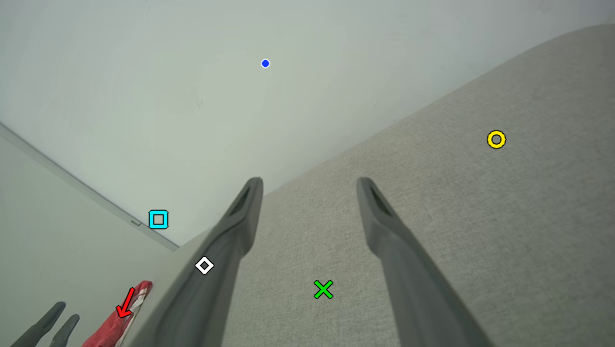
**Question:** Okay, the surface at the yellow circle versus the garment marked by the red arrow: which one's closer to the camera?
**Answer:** The surface at the yellow circle is the nearer one.

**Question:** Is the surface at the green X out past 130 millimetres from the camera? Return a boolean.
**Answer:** True

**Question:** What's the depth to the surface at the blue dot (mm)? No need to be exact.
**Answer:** I'd estimate 562 millimetres.

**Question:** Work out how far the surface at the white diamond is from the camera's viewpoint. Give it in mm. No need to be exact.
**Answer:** About 67 millimetres from the camera.

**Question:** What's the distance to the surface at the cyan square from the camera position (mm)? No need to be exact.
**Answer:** I'd estimate 959 millimetres.

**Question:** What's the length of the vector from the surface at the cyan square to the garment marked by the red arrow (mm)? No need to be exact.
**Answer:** Estimated: 503 millimetres.

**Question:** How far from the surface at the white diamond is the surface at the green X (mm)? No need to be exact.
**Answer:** The distance is about 207 millimetres.

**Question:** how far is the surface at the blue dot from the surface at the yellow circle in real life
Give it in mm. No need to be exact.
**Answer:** I'd say 492 millimetres.

